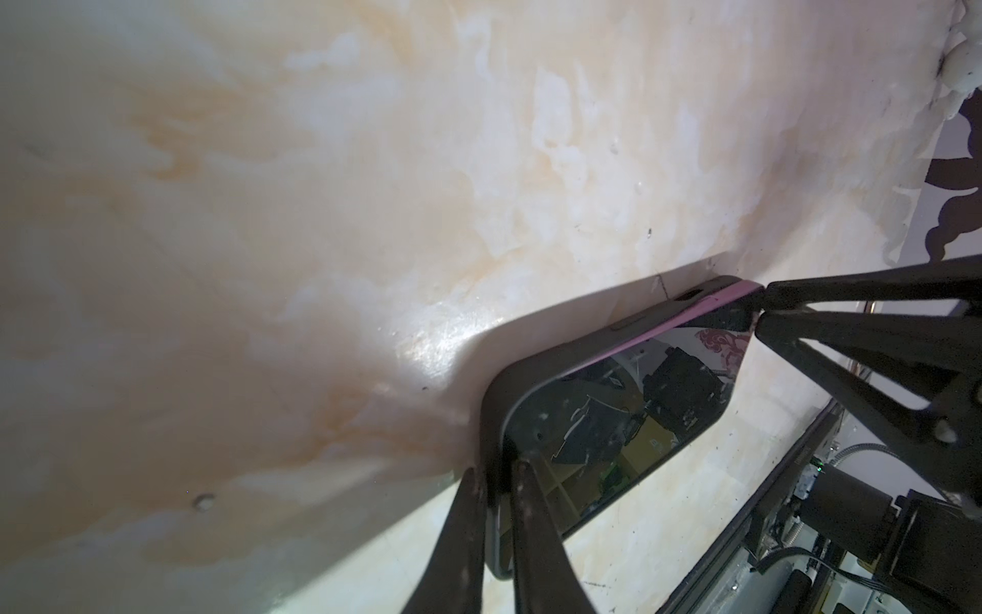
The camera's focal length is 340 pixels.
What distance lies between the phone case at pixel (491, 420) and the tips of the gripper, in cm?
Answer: 1.9 cm.
